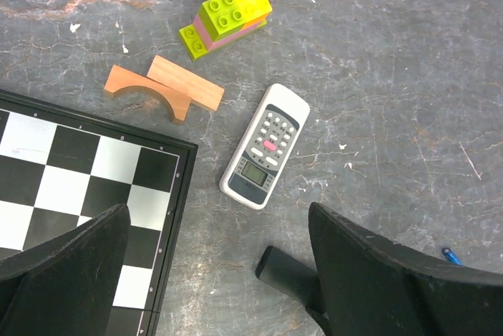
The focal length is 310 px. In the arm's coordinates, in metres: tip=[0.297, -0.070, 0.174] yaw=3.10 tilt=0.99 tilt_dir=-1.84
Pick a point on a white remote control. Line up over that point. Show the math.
White remote control: at (254, 170)
Spot straight below the gripper: (169, 204)
Error right in the picture ≈ 0.088 m
Error up in the picture ≈ 0.033 m
Picture right, in the arm's axes = (cos(yaw), sin(yaw)) = (cos(3.10), sin(3.10)) = (-0.999, 0.042)
Picture up, in the arm's axes = (-sin(yaw), cos(yaw)) = (-0.042, -0.999)
Move = error right × picture right + error up × picture up = 0.088 × (-0.999, 0.042) + 0.033 × (-0.042, -0.999) = (-0.089, -0.029) m
New position = tip + move = (0.297, -0.070) + (-0.089, -0.029) = (0.208, -0.099) m
Length of the move = √((-0.089)² + (-0.029)²) = 0.094 m
Lined up before the move (within 0.02 m)? 0.094 ≥ 0.02, so no
